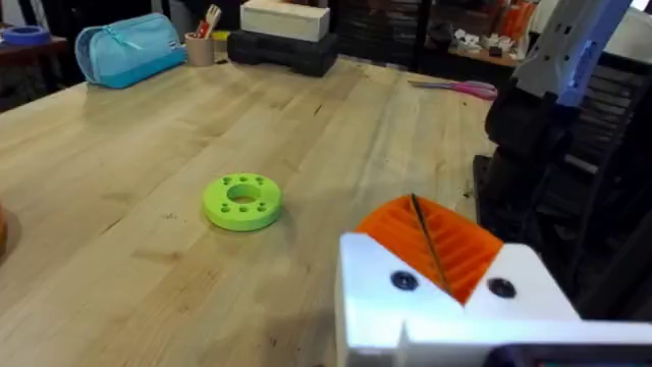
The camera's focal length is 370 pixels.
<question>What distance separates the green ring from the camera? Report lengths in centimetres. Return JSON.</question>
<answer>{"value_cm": 40.4}</answer>
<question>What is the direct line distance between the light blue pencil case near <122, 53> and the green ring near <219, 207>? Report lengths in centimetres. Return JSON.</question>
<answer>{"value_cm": 44.4}</answer>
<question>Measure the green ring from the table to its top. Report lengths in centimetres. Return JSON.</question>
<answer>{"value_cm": 2.0}</answer>
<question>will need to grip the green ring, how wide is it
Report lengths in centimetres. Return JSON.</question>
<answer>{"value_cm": 8.6}</answer>
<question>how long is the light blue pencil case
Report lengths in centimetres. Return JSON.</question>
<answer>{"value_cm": 20.5}</answer>
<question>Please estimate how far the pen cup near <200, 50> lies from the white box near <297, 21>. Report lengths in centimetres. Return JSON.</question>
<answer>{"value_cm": 22.8}</answer>
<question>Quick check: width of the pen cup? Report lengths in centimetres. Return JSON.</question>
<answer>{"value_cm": 5.5}</answer>
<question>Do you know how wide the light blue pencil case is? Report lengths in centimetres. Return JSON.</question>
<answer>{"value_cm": 10.9}</answer>
